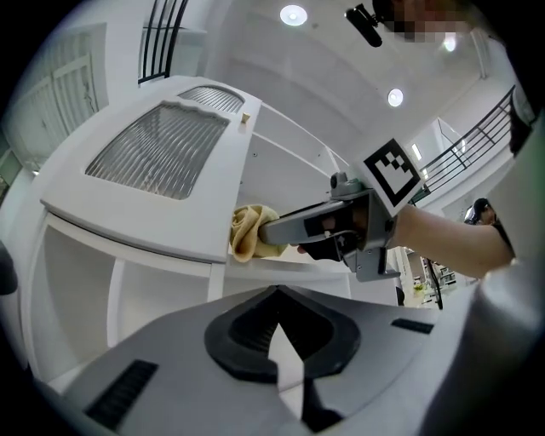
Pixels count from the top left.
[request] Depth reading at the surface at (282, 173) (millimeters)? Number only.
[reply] 412
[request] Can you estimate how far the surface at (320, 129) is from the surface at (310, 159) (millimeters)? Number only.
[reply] 3615
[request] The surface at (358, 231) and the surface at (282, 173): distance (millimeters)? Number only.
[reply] 342
